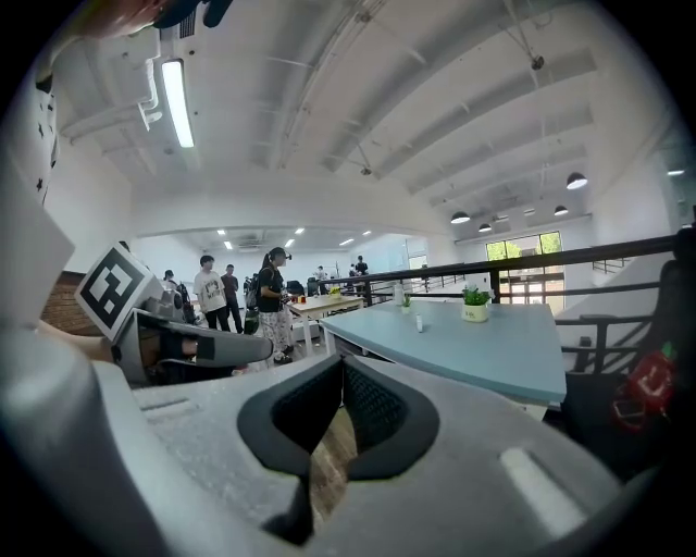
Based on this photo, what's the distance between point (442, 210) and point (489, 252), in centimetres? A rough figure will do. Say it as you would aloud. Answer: Two hundred forty-one centimetres.
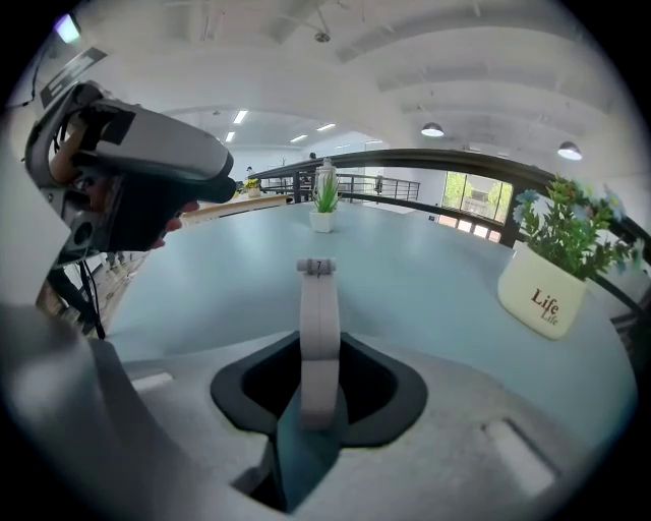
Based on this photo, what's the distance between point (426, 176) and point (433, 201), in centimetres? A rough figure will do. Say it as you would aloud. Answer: One hundred one centimetres.
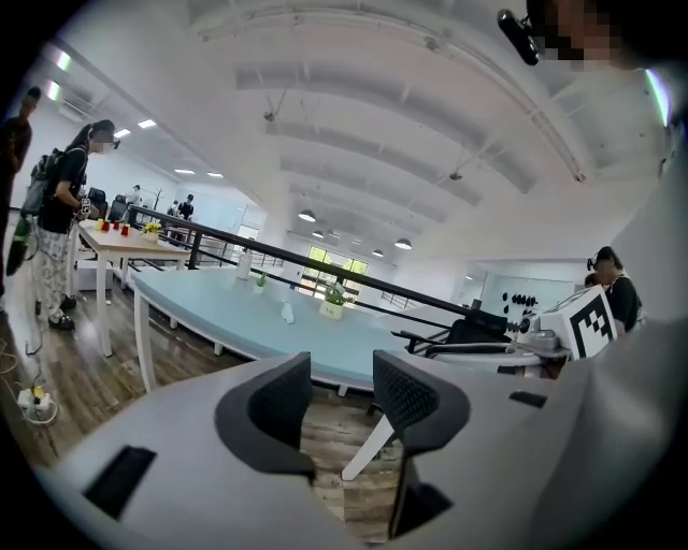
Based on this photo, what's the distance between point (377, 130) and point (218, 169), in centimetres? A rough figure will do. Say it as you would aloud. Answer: Three hundred twenty-two centimetres.
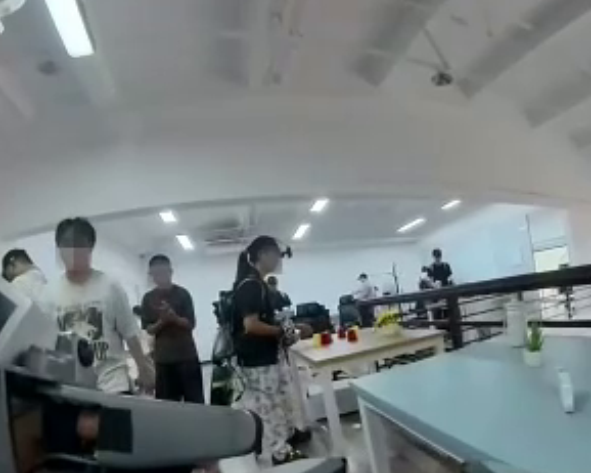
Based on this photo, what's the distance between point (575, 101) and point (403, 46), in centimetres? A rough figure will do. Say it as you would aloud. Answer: Two hundred sixty-two centimetres.
